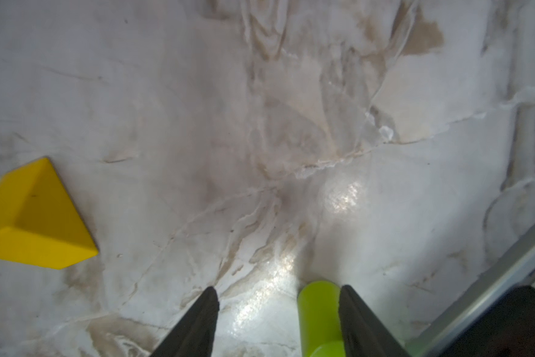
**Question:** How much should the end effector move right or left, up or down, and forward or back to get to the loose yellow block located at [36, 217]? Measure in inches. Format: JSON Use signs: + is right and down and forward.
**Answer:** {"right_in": -4.6, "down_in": -1.1, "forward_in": 0.8}

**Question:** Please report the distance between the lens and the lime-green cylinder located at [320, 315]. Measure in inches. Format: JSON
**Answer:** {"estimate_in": 4.1}

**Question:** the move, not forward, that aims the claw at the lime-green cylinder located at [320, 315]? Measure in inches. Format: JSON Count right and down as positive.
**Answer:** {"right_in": 0.9, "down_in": 0.7}

